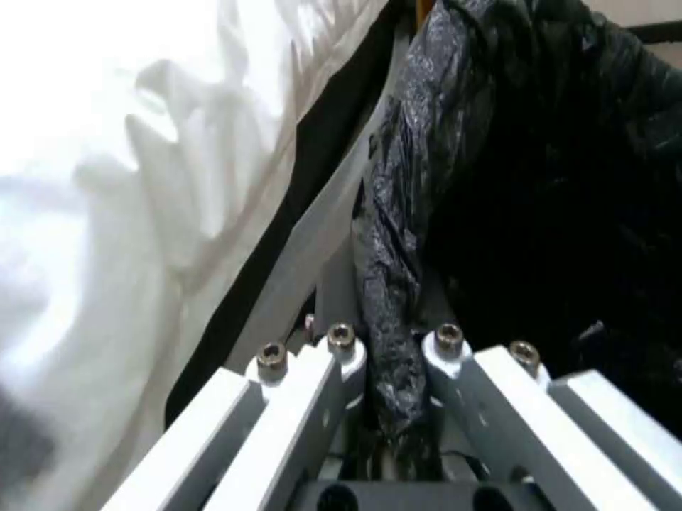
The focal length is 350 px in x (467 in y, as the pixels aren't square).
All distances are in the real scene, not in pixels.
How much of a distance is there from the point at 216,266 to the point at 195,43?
15.4 centimetres

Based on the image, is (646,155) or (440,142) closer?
(440,142)

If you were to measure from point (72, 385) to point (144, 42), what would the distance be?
18.3 cm

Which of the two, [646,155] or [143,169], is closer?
[646,155]

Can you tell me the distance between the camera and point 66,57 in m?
0.211

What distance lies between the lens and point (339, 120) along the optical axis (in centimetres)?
70.2

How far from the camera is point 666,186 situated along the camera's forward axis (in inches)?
6.20

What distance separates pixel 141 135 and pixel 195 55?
79mm

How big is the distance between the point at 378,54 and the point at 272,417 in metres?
0.910

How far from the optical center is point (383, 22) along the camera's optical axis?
90.4cm

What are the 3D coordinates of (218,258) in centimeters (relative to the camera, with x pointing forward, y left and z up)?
(34.6, 12.4, -0.3)

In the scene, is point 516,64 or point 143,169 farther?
point 143,169

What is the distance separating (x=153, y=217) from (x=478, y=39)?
0.763ft

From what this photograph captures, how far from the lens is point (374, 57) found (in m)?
0.856

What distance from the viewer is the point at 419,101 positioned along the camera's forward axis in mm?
127

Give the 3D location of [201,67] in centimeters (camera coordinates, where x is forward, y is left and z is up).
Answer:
(29.4, 12.0, 12.0)

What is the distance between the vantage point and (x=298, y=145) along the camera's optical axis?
0.574 metres

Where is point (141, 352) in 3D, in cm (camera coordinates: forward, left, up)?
(24.8, 14.5, -5.3)

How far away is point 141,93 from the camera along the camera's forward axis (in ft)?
0.808

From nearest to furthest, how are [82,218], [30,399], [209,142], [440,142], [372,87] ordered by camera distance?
1. [440,142]
2. [30,399]
3. [82,218]
4. [209,142]
5. [372,87]

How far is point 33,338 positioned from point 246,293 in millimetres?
291

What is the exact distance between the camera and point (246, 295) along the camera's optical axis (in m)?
0.473

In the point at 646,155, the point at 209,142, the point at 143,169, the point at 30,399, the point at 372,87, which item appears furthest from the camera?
the point at 372,87
